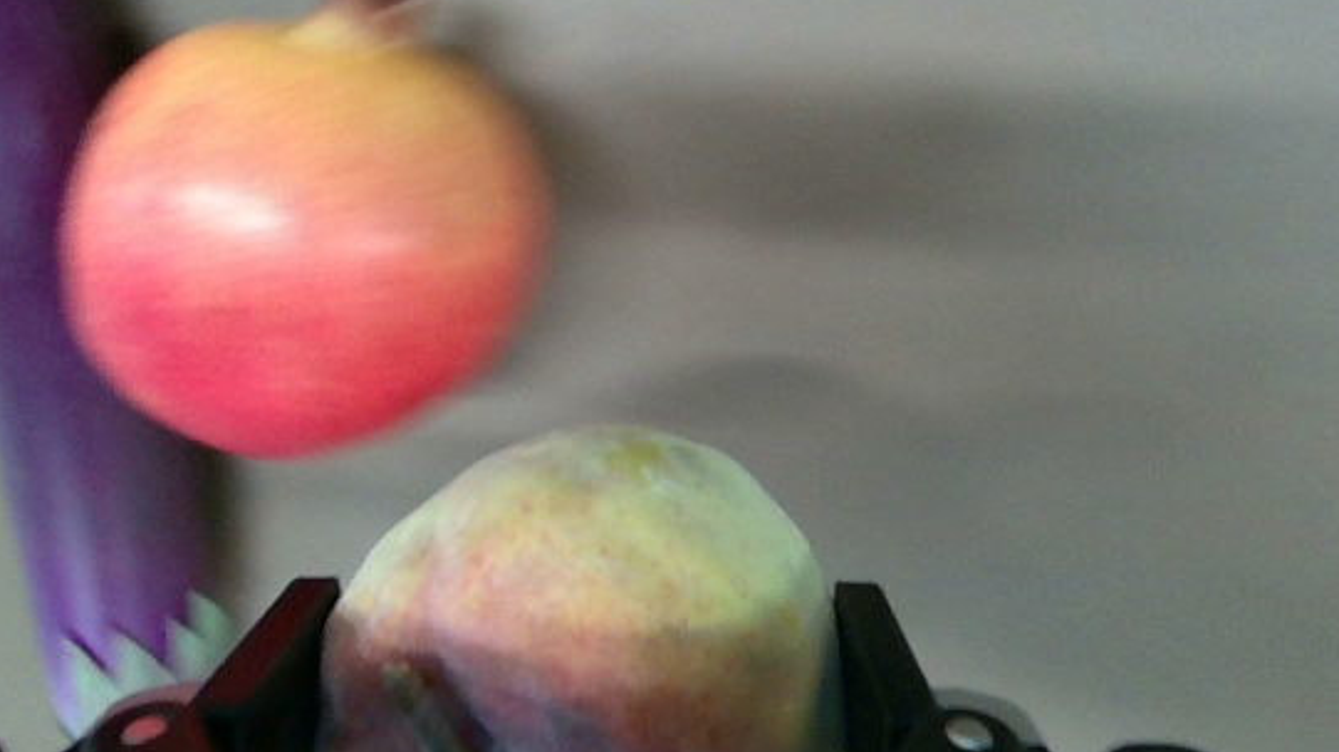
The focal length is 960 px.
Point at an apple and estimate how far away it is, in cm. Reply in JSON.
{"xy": [610, 607], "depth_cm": 12.0}
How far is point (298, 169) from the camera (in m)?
0.139
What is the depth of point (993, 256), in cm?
19.8
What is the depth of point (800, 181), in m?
0.196
